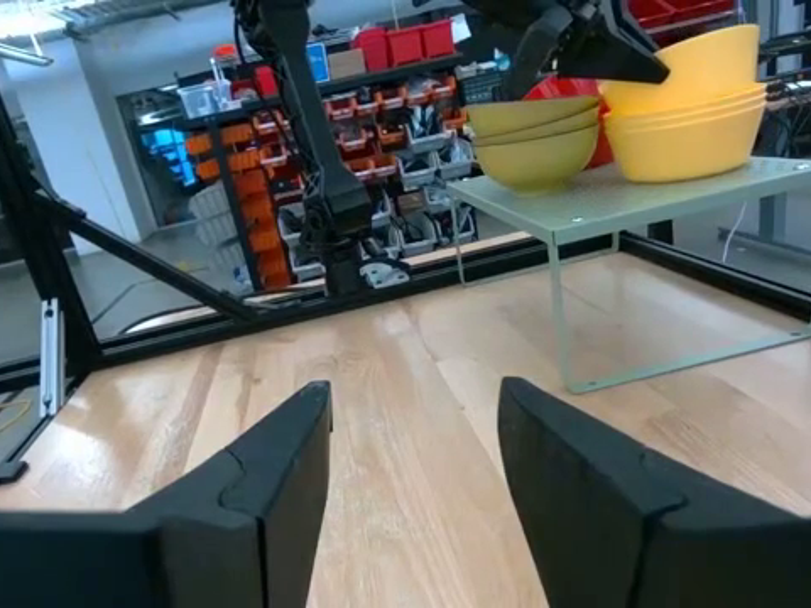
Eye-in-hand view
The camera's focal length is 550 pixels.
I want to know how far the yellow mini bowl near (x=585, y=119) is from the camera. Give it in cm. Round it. about 46 cm
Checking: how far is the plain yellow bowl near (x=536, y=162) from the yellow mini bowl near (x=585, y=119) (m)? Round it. about 0.05 m
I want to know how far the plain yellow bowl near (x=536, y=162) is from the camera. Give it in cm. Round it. about 47 cm
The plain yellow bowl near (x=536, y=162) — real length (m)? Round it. about 0.09 m
